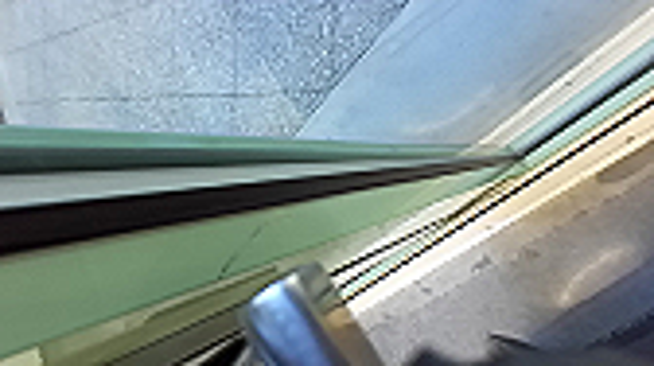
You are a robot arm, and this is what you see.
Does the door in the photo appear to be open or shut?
The door appears to be open.

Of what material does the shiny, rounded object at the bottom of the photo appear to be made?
Metal

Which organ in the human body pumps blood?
The heart

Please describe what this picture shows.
The picture shows a blurry, tilted close-up of a green-edged door and its frame, with a shiny handle-like object at the bottom and a speckled grey surface at the top.

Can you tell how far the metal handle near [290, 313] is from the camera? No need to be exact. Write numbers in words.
nine centimetres

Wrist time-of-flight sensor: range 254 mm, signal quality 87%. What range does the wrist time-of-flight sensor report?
The sensor reports a range of 254 mm.

